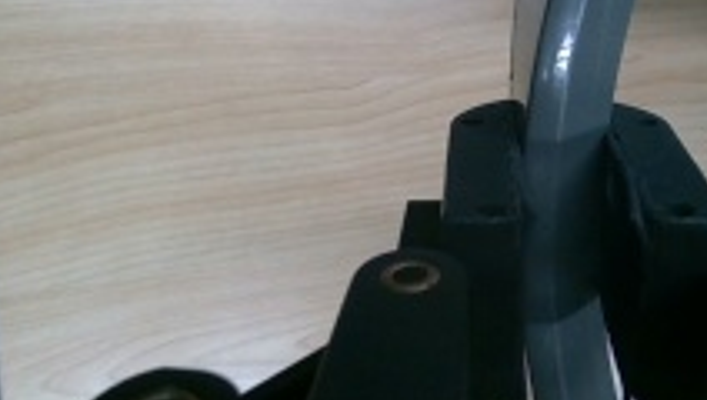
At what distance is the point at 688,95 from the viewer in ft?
1.29

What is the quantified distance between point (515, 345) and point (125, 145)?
0.32 meters

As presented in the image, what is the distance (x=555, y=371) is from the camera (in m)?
0.10

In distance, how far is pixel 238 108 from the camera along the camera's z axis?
0.38 metres

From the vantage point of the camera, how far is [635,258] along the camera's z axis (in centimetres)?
7.8

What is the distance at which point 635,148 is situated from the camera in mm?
86

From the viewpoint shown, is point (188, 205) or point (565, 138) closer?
point (565, 138)

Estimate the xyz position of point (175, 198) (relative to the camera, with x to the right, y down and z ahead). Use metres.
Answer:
(-0.086, -0.002, 0.380)

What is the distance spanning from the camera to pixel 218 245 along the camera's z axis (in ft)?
1.25

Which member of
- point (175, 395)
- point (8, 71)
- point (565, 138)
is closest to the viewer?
point (175, 395)

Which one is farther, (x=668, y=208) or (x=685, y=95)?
(x=685, y=95)

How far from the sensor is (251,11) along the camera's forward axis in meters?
0.38

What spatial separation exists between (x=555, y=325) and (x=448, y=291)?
30 mm

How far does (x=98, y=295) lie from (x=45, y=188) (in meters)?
0.06

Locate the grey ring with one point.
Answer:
(568, 58)

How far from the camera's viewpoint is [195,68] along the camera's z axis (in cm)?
37.7

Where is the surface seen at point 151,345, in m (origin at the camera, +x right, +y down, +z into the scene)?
(-0.095, 0.069, 0.383)

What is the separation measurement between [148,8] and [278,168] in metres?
0.10
